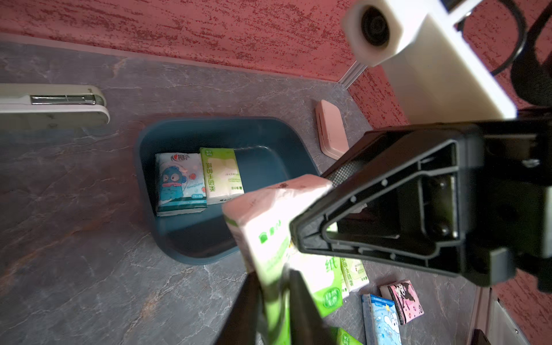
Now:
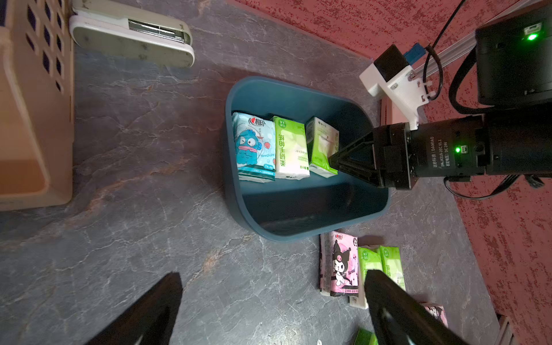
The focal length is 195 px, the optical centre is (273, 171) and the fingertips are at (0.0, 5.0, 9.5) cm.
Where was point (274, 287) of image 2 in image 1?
[227, 311]
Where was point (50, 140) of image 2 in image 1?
out of view
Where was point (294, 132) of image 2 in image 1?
[223, 158]
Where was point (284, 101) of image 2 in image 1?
[210, 132]
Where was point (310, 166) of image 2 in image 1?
[243, 185]
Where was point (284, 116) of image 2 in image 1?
[213, 145]
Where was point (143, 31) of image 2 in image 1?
[48, 103]
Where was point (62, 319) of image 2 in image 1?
out of view
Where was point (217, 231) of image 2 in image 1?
[154, 272]
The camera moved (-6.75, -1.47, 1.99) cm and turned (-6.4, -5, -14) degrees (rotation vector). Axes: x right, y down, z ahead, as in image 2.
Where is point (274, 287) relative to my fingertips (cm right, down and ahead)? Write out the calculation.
In image 1: (227, 311)
Lens distortion: small
Corrected for the turn = (227, 311) rotated by (6.4, 5, 14) degrees = (220, 266)
Shift in x = 220 - 274 = -54 px
Pixels from centre = 220 - 273 = -53 px
Depth = (focal length * move right - pixels from centre * move ahead) / shift = (195 * (-6.75) - (-53) * 1.99) / (-54) = (-1316.25 - (-105.47)) / (-54) = -1210.78 / (-54) = 22.4 cm
Right of the camera: about 0.1 cm
Down from the camera: about 12.5 cm
Offset = (right, down, depth) - fingertips = (0.1, 12.5, 22.4) - (0.0, 5.0, 9.5) = (0.1, 7.5, 12.9) cm
Is that point where the fingertips would close? no
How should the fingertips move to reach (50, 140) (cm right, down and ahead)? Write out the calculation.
In image 1: out of view, so can't triangulate
Depth: about 12.5 cm
Right of the camera = (x - centre x) * depth / focal length = (50 - 273) * 12.5 / 195 = -14.3 cm
Down from the camera = (y - centre y) * depth / focal length = (140 - 171) * 12.5 / 195 = -2.0 cm
Offset = (right, down, depth) - fingertips = (-14.3, -2.0, 12.5) - (0.0, 5.0, 9.5) = (-14.3, -7.0, 3.0) cm
Is that point where the fingertips would close? no
